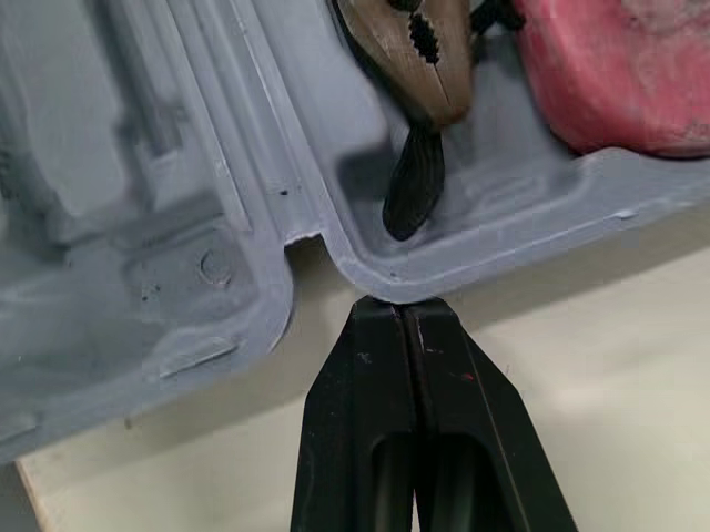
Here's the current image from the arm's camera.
Input: is the spot at (493, 378) behind the spot at (176, 212) depth-wise
Output: No
Input: Distance of the spot at (344, 36) from the lens (millimetres)? Just the number.
Output: 91
Input: Work out how far the spot at (128, 167) is from the camera's viewpoint. Measure in millimetres. Just the number.
Output: 92
Input: Which has the larger depth value, the spot at (427, 211) or the spot at (466, 371)?
Output: spot at (427, 211)
